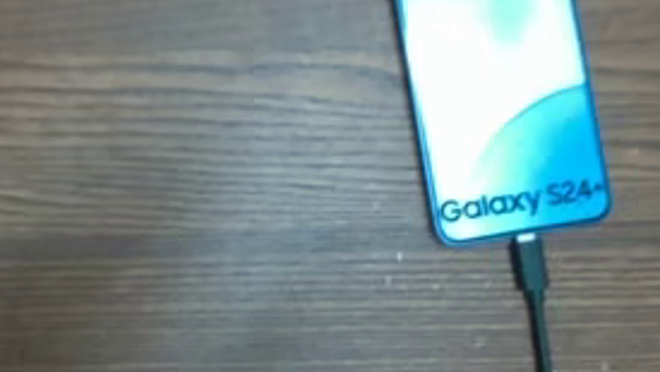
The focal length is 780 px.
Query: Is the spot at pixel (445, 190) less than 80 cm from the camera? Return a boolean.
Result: True
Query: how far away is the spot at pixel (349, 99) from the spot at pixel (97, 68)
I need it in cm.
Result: 10.3 cm
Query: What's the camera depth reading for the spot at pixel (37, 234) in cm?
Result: 29.8 cm
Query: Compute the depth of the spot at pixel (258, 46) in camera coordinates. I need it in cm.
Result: 31.9 cm
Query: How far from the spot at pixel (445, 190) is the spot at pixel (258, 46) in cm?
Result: 9.6 cm
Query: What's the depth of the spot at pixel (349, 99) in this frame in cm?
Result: 32.4 cm
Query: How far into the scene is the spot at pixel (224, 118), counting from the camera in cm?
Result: 31.4 cm
